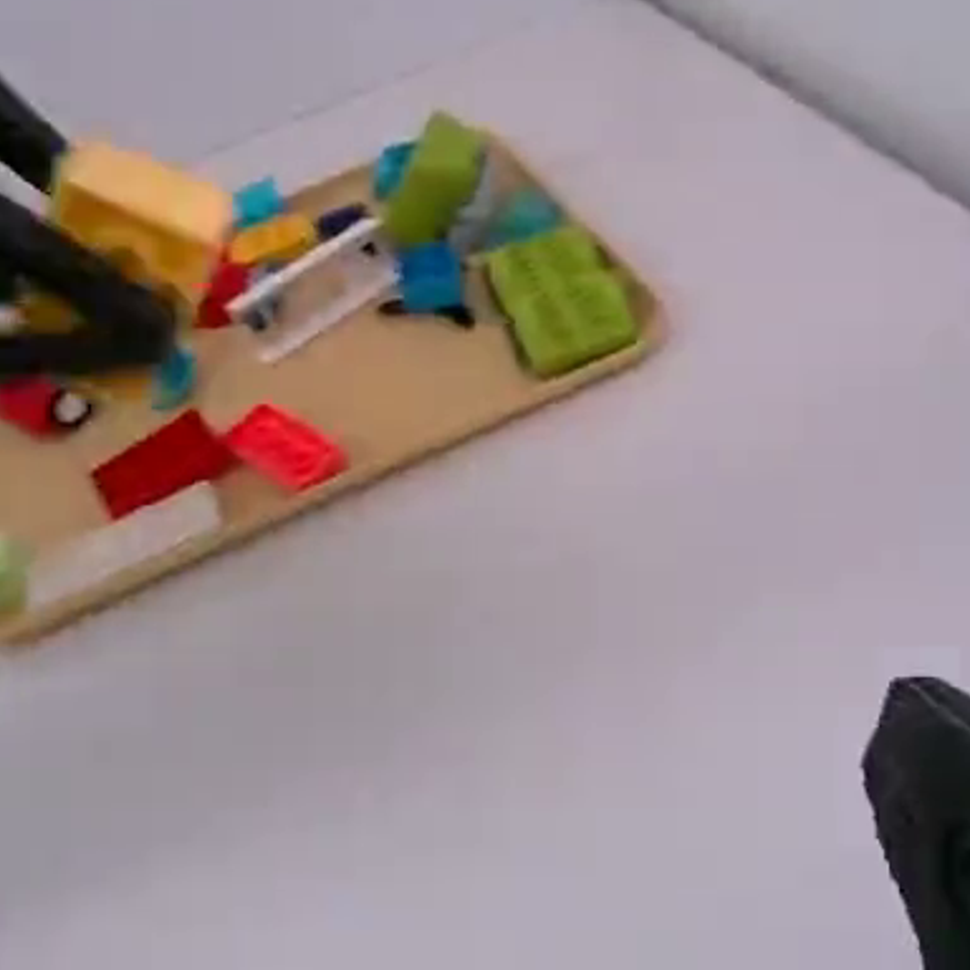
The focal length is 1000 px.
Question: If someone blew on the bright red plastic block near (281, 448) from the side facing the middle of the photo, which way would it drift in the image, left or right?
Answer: left

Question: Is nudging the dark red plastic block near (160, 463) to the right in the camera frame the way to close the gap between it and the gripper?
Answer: yes

